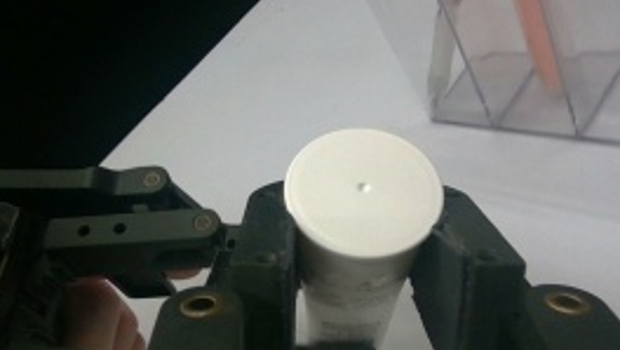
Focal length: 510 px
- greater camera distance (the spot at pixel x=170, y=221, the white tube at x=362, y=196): The spot at pixel x=170, y=221.
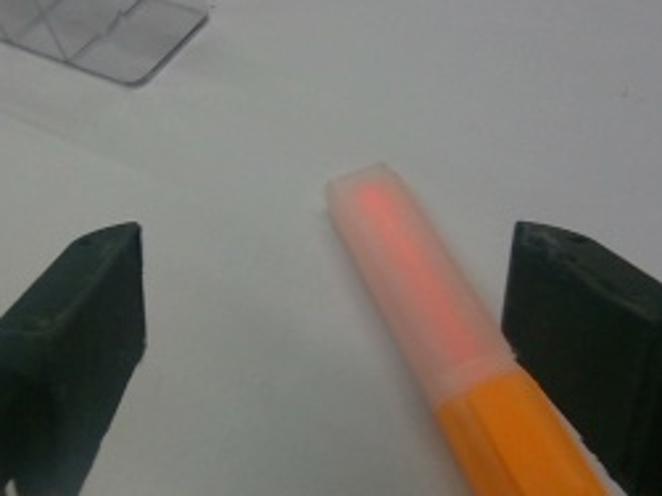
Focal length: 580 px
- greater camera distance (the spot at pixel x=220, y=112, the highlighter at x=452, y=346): The spot at pixel x=220, y=112.
